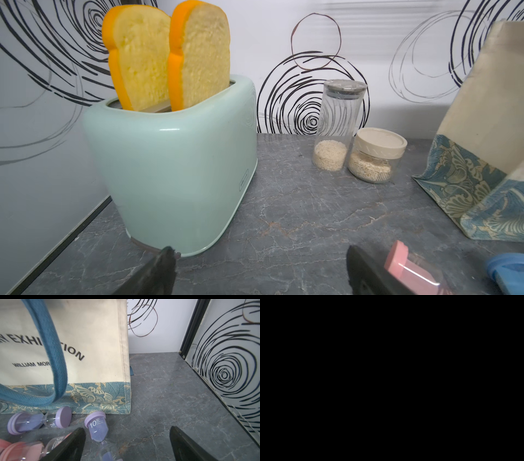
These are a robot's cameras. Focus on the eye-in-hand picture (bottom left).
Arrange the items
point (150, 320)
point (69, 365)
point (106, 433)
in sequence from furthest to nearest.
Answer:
1. point (150, 320)
2. point (106, 433)
3. point (69, 365)

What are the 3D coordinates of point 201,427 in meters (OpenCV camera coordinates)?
(0.161, 0.097, 0.197)

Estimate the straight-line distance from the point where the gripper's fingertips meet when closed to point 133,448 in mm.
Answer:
109

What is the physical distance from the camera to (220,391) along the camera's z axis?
0.980 ft

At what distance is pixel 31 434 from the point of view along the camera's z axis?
200mm

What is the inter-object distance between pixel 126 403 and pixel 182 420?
0.441ft

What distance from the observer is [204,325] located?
0.361 meters

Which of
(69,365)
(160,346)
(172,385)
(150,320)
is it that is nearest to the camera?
(69,365)

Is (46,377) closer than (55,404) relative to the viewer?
Yes

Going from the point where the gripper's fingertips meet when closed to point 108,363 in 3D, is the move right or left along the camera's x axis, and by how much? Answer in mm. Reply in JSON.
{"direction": "left", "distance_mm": 32}

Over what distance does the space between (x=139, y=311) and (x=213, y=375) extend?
0.365m

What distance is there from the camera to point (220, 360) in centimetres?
29.9

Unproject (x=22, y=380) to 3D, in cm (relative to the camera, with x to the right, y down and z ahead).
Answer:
(-20.1, 0.1, 17.3)

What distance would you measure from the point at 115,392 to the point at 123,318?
12.5 centimetres

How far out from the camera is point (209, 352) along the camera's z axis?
339 millimetres

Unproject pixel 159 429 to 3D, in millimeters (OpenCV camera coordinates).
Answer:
(71, 102, 197)

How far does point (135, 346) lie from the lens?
46.6cm

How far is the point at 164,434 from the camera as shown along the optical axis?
0.191 metres

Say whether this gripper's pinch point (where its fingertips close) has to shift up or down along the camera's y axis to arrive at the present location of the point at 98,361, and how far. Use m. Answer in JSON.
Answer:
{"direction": "up", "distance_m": 0.078}

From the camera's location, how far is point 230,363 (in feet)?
0.884

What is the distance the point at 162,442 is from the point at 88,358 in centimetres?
20.1

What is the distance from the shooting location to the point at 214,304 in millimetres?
313

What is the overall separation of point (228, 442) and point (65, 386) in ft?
1.002

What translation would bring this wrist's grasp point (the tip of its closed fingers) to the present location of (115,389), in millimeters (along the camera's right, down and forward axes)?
(-25, -32, 88)

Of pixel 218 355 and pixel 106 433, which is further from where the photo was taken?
pixel 218 355

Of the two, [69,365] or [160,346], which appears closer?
[69,365]

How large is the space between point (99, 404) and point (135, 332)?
35.4cm
